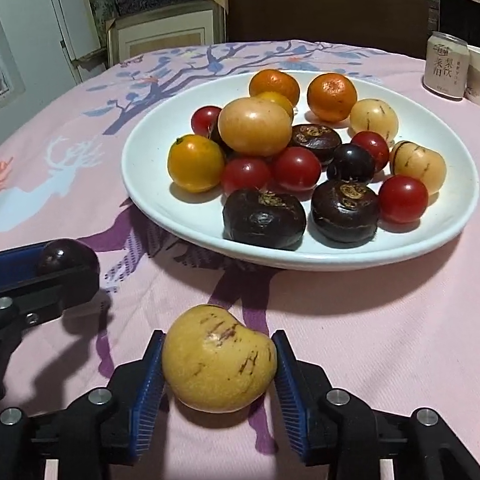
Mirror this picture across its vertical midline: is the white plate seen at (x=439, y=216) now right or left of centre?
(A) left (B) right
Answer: A
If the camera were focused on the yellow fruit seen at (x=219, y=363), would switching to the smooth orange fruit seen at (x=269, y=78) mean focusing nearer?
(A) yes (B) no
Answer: B
